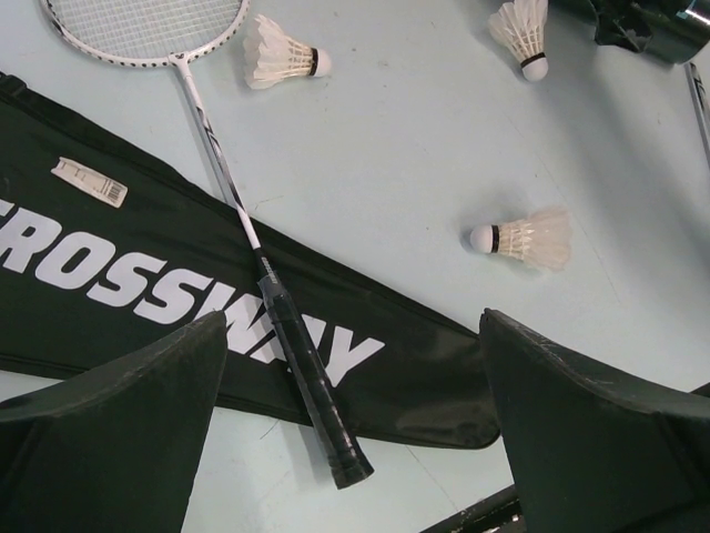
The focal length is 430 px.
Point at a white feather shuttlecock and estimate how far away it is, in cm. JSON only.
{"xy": [516, 27], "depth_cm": 46.6}
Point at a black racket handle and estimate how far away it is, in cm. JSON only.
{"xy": [351, 466], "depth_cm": 31.8}
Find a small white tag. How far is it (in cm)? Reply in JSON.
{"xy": [87, 180], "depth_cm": 36.8}
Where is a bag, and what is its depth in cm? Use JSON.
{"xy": [119, 252], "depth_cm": 36.5}
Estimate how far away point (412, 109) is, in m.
0.457
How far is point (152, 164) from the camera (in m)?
0.392
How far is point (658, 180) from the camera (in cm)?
47.8
